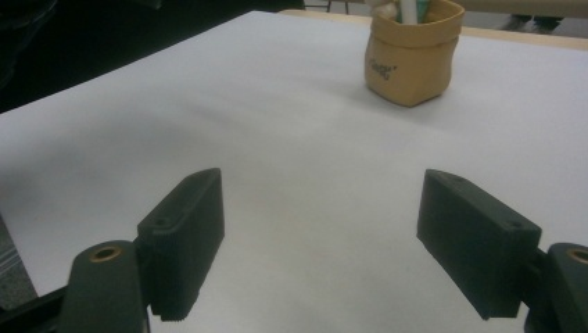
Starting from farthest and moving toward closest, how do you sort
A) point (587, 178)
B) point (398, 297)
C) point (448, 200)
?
point (587, 178) → point (398, 297) → point (448, 200)

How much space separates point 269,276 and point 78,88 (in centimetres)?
41.3

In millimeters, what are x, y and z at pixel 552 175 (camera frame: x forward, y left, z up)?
(208, -181, -5)

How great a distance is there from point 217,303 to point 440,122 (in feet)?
0.759

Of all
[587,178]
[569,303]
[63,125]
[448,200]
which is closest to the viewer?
[569,303]

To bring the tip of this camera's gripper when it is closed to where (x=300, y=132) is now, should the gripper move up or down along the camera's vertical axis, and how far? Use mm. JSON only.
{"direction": "up", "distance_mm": 41}

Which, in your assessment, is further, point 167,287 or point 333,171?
point 333,171

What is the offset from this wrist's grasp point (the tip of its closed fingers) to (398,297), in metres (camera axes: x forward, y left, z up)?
(0.048, -0.048, -0.061)

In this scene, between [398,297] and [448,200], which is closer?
[448,200]

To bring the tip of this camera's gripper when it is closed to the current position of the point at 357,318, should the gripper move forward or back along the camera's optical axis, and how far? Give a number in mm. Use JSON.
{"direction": "forward", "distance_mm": 43}

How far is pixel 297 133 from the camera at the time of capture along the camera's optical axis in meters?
0.281

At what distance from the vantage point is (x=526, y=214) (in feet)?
0.616

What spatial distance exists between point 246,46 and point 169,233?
0.450m

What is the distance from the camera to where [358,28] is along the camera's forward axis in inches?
18.45

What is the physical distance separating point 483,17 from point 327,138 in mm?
2317

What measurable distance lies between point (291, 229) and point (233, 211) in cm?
4.7

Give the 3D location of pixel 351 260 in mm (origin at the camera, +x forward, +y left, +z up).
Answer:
(180, -35, -55)

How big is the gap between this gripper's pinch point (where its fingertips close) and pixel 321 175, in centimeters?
12.5

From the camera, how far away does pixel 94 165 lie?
28.1 centimetres

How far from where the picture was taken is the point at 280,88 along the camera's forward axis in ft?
1.157

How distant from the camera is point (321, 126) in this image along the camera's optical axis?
28.5cm

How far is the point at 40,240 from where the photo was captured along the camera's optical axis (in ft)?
0.725

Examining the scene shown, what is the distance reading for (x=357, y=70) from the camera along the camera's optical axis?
36.3cm

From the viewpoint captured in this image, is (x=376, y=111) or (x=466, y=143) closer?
(x=466, y=143)

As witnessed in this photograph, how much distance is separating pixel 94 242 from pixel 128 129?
0.488ft

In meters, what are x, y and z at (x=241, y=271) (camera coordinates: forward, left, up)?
(0.184, 0.031, -0.063)

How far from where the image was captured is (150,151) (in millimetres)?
289
